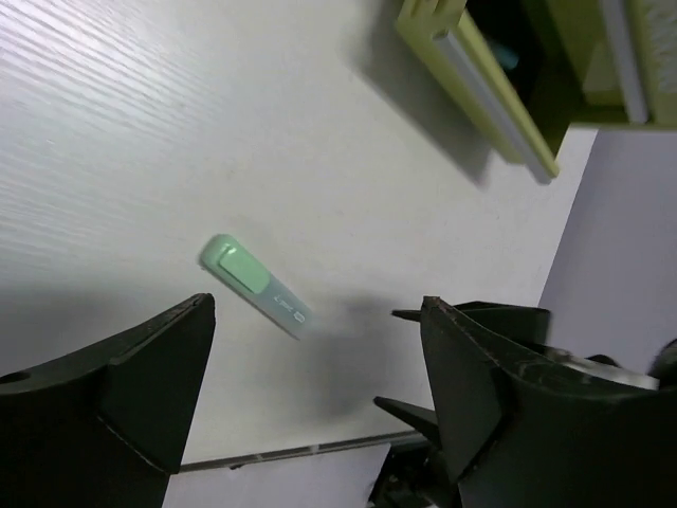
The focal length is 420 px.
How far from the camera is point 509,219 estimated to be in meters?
0.559

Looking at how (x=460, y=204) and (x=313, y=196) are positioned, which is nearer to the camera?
(x=313, y=196)

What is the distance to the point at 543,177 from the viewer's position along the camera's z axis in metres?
0.419

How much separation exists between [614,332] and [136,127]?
0.768m

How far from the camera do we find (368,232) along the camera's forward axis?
1.197 feet

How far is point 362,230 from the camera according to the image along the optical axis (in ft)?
1.176

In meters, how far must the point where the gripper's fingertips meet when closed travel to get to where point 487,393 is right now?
0.075

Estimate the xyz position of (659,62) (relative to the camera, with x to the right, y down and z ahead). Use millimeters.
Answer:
(242, -144, 303)

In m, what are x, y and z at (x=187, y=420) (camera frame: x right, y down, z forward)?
(-0.043, 0.049, 0.125)

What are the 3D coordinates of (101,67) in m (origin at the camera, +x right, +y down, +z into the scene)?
(-0.111, -0.092, 0.198)

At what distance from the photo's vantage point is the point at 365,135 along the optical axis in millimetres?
332

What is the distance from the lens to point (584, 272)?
73.3 cm

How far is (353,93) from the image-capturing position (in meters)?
0.312

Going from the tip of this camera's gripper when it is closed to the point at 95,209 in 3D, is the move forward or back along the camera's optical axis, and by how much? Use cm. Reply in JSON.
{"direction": "forward", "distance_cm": 6.3}

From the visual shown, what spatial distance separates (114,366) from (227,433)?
25.5 centimetres

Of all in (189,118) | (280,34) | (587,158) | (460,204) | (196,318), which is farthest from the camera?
(587,158)

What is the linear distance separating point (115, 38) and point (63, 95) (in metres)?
0.038

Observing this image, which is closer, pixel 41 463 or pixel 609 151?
pixel 41 463

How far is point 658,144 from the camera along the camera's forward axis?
700 millimetres

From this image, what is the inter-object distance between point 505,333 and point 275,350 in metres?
0.168

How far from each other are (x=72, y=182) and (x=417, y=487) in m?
0.507

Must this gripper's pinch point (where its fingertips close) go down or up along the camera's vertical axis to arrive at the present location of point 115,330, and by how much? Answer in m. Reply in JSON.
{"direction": "down", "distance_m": 0.025}

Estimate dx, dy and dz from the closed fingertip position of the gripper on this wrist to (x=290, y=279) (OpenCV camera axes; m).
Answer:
(-0.025, 0.000, 0.167)

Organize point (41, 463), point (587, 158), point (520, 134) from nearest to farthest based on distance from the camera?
1. point (41, 463)
2. point (520, 134)
3. point (587, 158)

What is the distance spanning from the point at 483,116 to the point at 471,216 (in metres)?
0.146

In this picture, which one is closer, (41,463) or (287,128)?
(41,463)

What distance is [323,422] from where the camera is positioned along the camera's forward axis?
1.278 ft
